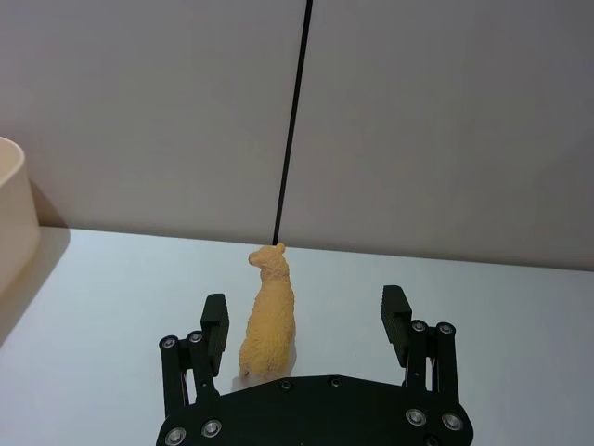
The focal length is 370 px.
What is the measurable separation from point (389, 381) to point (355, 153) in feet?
0.550

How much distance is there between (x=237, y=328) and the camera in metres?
0.258

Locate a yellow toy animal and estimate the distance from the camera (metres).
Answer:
(270,321), 0.202 metres

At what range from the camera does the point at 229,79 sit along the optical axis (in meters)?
0.251

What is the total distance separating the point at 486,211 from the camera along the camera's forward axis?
326 millimetres

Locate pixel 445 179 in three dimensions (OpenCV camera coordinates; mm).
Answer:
(125, -36, 304)

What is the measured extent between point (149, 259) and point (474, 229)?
290 millimetres

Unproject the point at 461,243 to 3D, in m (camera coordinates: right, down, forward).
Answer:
(0.160, 0.020, 0.351)

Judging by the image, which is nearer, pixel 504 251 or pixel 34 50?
pixel 34 50

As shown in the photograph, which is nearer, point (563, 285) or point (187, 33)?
point (187, 33)

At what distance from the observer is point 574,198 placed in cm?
31.8

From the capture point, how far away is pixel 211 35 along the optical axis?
0.769 ft

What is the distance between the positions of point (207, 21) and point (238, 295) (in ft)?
0.626

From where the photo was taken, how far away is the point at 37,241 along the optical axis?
0.907 ft

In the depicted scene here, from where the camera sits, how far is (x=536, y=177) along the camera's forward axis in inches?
11.94

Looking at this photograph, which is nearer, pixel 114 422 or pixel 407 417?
pixel 407 417

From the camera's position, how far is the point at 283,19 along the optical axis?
0.228m

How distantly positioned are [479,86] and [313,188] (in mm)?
142
